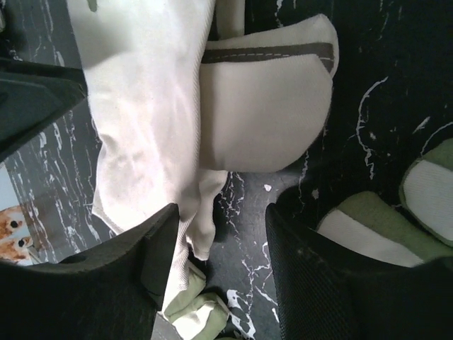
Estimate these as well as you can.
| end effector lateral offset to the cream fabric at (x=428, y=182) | 7 centimeters to the right |
